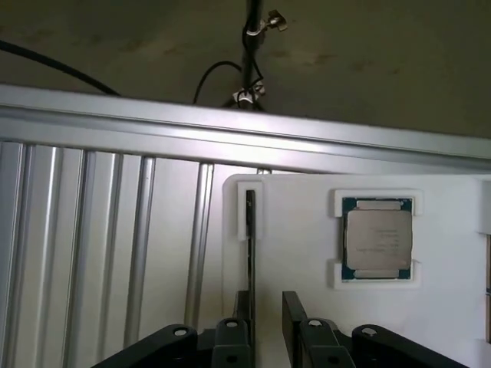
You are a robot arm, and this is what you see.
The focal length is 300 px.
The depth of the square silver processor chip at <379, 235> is 19 cm.
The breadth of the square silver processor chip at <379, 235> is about 4 cm.
